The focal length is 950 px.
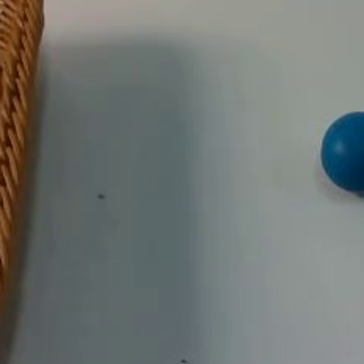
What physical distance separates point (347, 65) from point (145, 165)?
14.4cm

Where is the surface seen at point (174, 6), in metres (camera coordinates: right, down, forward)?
(-0.004, -0.115, 0.647)

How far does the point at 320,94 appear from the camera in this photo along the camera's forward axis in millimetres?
572

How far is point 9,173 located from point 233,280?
0.122m

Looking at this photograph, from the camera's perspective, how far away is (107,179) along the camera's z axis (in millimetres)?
543

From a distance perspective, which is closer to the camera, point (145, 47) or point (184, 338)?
point (184, 338)

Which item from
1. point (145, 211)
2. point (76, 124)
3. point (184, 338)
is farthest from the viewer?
point (76, 124)

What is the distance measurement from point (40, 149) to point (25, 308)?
0.113 meters

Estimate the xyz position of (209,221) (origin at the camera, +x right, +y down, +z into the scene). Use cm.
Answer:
(1.4, 2.1, 51.2)

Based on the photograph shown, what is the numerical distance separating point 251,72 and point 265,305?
0.178 meters

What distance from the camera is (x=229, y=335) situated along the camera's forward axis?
1.510 feet

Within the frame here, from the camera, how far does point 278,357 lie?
0.447 meters

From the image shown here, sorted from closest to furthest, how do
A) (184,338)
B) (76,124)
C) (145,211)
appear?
(184,338) → (145,211) → (76,124)

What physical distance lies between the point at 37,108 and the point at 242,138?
0.417ft

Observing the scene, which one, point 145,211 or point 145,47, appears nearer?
point 145,211

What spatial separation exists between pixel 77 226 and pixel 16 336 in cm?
7.3

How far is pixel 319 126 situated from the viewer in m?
0.553

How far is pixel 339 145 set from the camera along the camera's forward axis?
0.488 meters

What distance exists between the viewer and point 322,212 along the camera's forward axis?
0.507 m

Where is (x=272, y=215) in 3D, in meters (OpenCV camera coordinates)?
(0.048, 0.018, 0.510)

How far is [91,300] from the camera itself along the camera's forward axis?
1.593 feet

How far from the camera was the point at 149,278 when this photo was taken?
0.490 m
